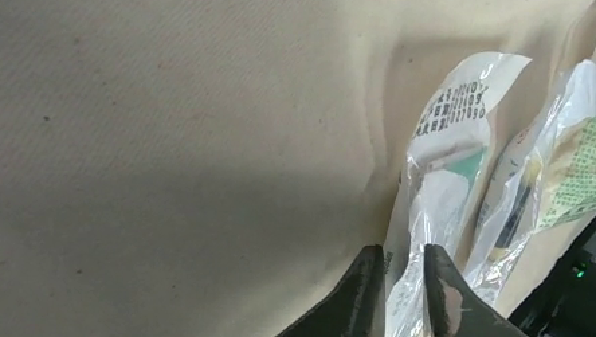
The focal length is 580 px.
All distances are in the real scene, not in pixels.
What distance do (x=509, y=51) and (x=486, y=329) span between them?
3.71 inches

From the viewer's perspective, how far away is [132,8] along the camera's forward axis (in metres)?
0.076

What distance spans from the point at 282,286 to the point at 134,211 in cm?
4.8

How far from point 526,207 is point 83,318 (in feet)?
0.512

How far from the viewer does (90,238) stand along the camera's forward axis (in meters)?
0.088

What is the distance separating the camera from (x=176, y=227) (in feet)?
0.322

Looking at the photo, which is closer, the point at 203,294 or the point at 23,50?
the point at 23,50

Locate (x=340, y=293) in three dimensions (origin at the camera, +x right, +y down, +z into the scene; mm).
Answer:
(8, 23, 108)

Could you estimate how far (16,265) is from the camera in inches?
3.21

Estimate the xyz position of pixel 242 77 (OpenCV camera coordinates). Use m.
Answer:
(-0.008, -0.014, 0.093)

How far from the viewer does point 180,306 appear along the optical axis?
10.8 centimetres

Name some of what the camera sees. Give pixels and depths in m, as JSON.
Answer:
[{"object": "sealed packet", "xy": [440, 149], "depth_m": 0.140}]

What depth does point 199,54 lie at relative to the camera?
0.085m

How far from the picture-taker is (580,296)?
0.360 meters

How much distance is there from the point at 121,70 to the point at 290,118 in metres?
0.034

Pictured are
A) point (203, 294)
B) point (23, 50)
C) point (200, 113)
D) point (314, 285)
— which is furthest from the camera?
point (314, 285)

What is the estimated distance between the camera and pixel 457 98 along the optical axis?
0.136 metres

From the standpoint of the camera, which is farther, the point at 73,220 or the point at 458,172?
the point at 458,172
